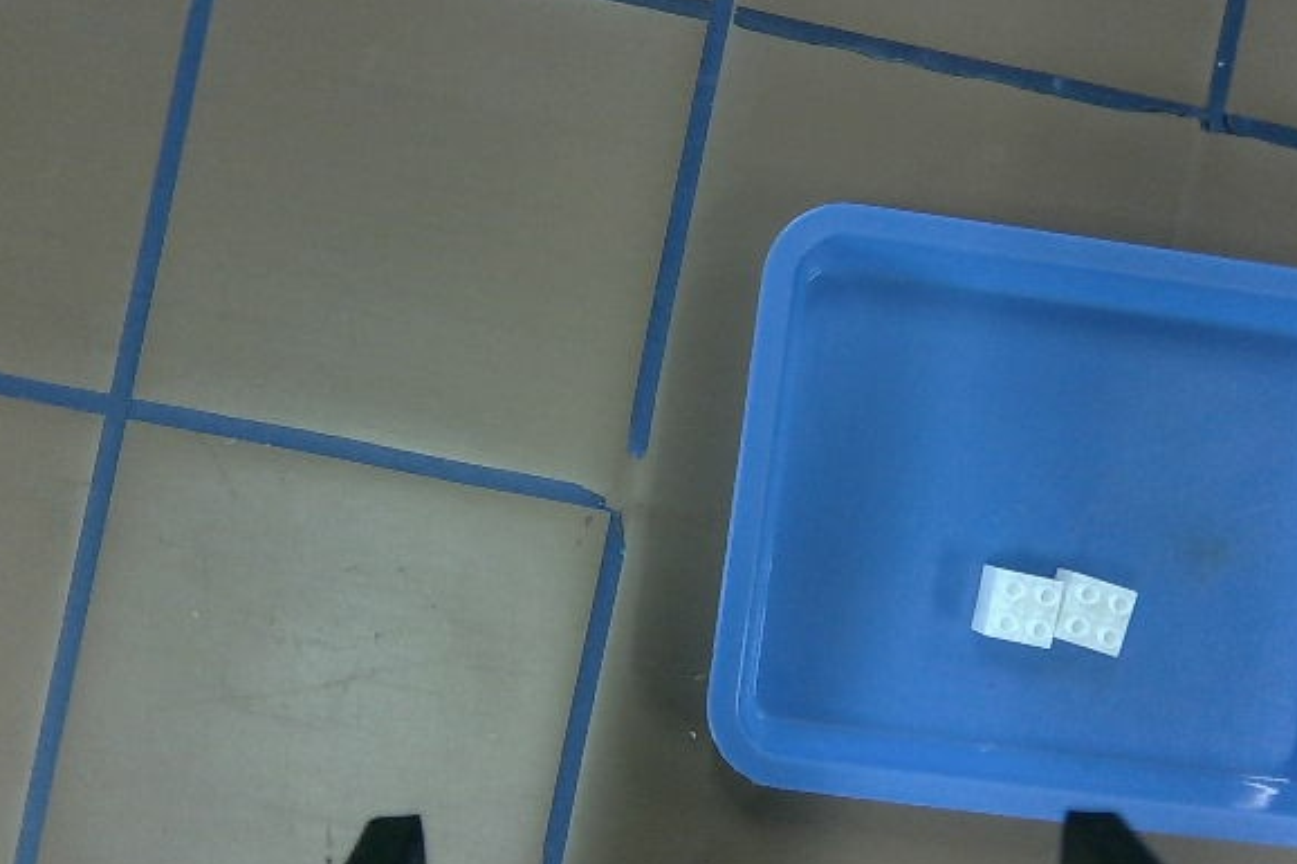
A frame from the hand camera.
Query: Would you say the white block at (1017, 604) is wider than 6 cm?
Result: No.
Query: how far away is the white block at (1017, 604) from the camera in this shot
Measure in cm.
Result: 48.1
